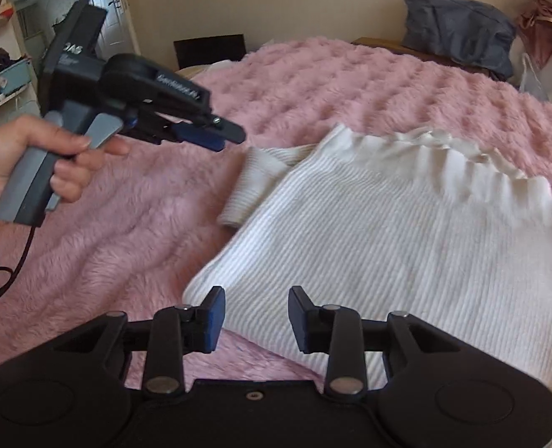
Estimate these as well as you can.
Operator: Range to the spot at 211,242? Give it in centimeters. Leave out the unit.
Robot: 27.4
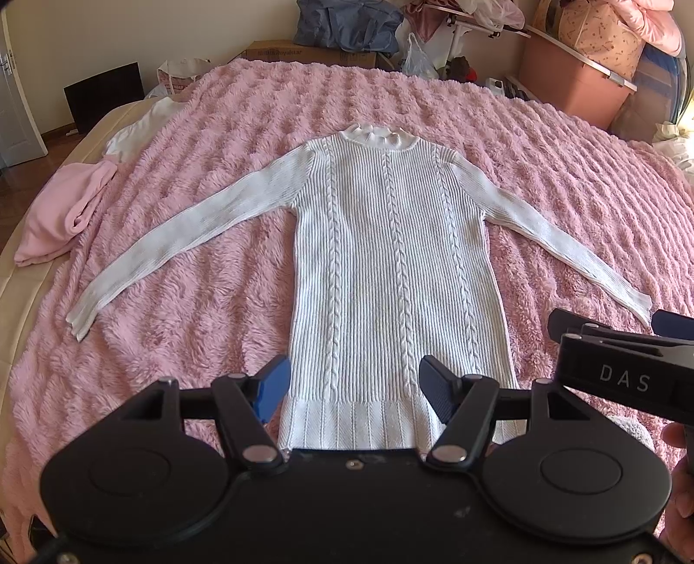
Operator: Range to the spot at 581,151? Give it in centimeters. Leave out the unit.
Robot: 78.3
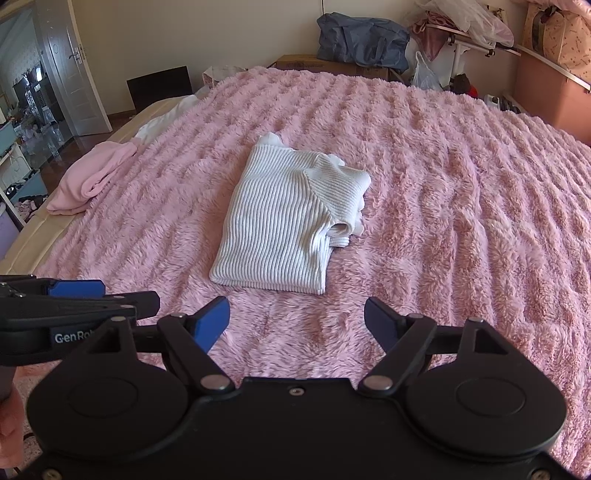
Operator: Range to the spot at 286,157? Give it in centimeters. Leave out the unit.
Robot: 49.8
